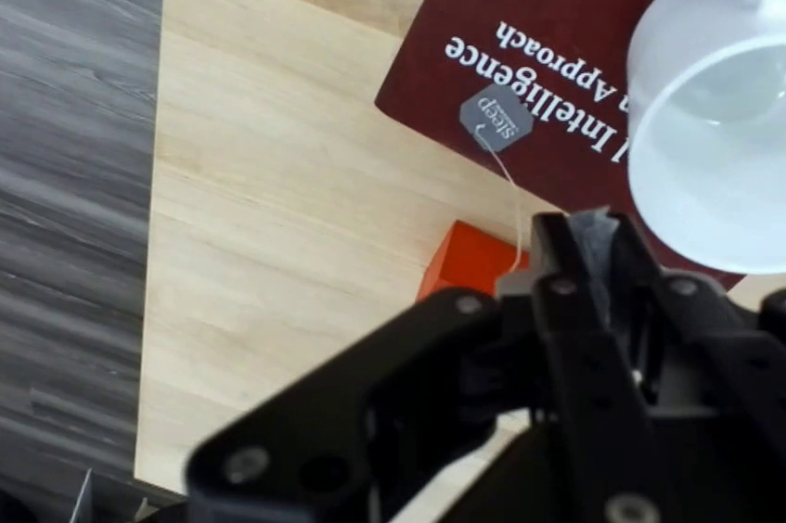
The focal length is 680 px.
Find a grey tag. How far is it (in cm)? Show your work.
Location: (496, 118)
Edge pixels: (478, 94), (514, 142)
Apparent span = sqrt((514 - 478)^2 + (142 - 94)^2) = 60 px
True span: about 2.7 cm
Depth = focal length * true span / apparent span = 680 * 2.7 / 60 = 30.6 cm
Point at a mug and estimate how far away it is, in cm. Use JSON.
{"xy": [779, 161], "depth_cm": 24.3}
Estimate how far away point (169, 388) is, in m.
0.519
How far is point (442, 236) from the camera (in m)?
0.393
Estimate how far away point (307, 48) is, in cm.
34.0
